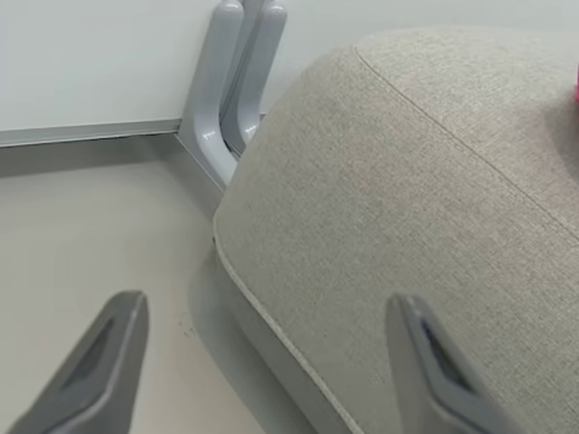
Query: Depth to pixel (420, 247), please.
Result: ~15.0 inches.
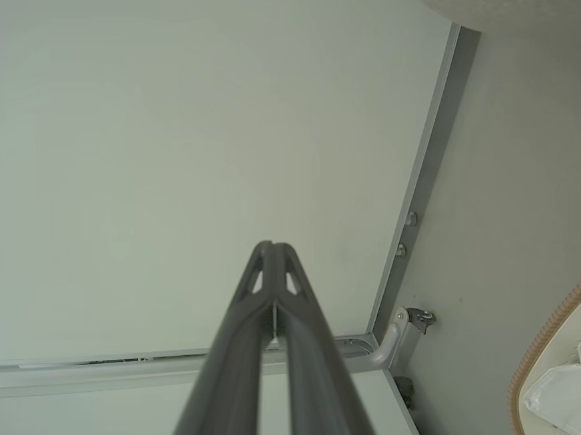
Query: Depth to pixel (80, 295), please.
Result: ~27.9 inches.
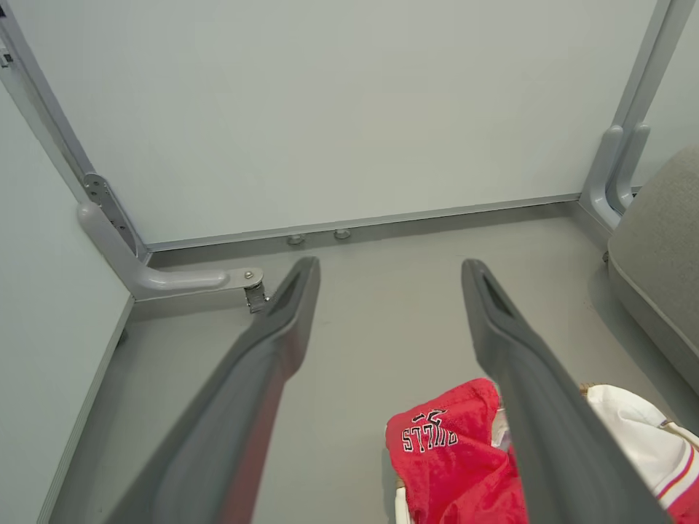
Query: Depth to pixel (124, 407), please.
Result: ~21.3 inches.
